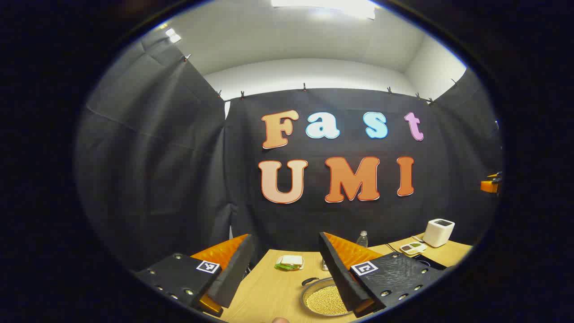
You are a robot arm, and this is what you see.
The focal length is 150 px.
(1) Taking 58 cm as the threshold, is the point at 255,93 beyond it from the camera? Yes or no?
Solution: yes
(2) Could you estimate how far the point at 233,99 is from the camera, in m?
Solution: 1.287 m
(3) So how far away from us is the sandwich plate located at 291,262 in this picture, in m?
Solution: 0.556 m
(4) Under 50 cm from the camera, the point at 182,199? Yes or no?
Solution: no
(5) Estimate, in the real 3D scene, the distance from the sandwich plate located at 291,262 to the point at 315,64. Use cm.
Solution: 205.8 cm
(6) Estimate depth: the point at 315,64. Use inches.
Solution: 50.8 in
